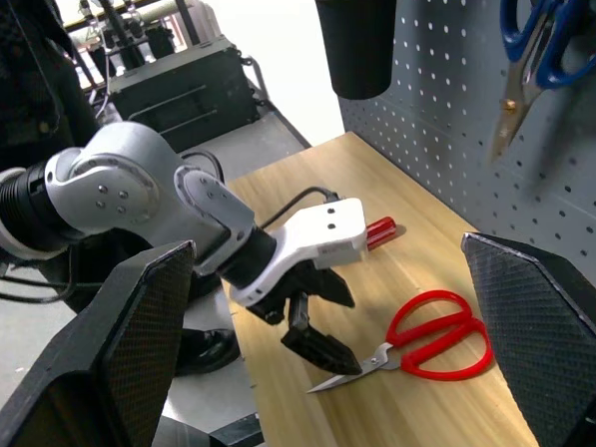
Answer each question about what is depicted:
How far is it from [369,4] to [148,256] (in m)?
0.317

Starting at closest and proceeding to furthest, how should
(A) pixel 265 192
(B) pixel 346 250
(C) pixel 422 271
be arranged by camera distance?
1. (B) pixel 346 250
2. (C) pixel 422 271
3. (A) pixel 265 192

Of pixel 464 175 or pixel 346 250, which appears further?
pixel 464 175

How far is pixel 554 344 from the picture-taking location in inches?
2.73

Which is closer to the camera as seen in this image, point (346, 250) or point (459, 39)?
point (346, 250)

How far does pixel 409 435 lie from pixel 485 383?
0.239ft

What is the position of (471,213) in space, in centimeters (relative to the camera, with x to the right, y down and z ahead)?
(19.3, -1.2, 44.1)

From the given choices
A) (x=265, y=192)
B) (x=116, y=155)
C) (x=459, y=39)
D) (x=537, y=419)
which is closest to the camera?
(x=537, y=419)

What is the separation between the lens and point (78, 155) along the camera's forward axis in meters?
0.248

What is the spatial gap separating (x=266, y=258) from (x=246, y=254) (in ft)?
0.049

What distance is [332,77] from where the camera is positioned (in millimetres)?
395

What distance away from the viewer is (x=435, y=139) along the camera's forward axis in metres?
0.454

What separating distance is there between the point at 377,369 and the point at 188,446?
228 mm

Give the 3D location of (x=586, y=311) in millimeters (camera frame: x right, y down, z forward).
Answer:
(47, 14, 64)

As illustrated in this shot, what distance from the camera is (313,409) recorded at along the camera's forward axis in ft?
1.071

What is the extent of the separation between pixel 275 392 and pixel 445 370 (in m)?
0.147

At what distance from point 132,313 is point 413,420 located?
0.293 m

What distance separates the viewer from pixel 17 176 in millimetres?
264

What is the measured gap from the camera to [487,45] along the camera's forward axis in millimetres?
309

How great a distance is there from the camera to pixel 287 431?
31.8cm

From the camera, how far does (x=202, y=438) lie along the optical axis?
0.441 m

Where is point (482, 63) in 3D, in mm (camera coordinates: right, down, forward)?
(151, -131, 324)

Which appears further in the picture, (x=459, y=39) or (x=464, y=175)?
(x=464, y=175)
